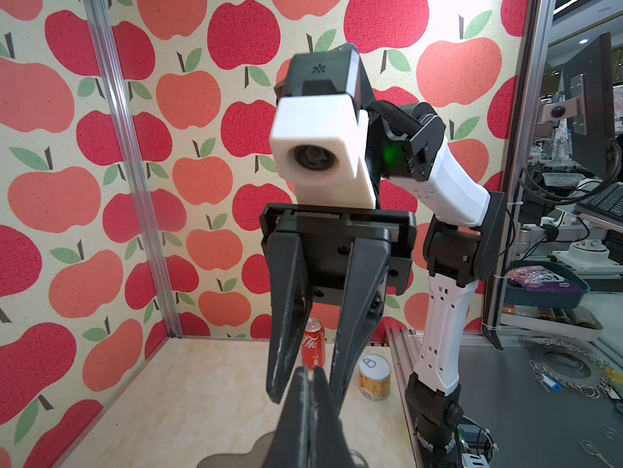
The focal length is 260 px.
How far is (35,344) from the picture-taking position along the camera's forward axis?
0.538 m

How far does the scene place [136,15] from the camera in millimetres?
667

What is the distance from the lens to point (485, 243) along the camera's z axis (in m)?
0.360

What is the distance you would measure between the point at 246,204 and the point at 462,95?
62.4cm

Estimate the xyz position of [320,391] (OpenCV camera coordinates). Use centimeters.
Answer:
(0.3, 4.4, 8.0)

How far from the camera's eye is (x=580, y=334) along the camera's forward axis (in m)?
0.751

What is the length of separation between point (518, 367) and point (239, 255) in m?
0.819

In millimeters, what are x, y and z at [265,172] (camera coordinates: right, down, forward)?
(-131, -163, 741)

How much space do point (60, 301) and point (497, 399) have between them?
1.014 m

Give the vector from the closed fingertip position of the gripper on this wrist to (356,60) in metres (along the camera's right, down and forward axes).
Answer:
(0.022, -0.126, 0.028)

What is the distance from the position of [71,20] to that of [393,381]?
45.32 inches

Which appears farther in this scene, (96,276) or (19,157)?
(96,276)

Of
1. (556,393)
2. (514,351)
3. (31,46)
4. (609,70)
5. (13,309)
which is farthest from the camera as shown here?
(514,351)

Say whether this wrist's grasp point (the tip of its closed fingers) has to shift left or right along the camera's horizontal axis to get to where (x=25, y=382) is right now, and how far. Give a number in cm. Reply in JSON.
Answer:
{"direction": "left", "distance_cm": 57.0}

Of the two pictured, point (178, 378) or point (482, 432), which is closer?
point (482, 432)

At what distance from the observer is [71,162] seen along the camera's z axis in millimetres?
618

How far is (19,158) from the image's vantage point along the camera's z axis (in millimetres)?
522

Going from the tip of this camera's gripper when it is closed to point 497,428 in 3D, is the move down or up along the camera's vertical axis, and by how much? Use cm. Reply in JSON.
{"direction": "down", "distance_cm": 32.8}

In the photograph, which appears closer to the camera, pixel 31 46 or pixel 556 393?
pixel 31 46

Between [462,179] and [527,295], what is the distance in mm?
696

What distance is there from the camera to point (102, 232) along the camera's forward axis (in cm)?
69.1

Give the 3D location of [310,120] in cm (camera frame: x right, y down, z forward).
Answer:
(-0.1, -4.3, 10.6)

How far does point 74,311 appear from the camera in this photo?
61.8 cm

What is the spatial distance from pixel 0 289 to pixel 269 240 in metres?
0.654

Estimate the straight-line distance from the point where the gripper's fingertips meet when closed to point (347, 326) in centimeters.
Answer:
4.7

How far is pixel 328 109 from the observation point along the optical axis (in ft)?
0.351

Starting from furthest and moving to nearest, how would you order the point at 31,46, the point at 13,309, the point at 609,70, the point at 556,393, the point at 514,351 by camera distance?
the point at 514,351 > the point at 556,393 > the point at 31,46 > the point at 13,309 > the point at 609,70
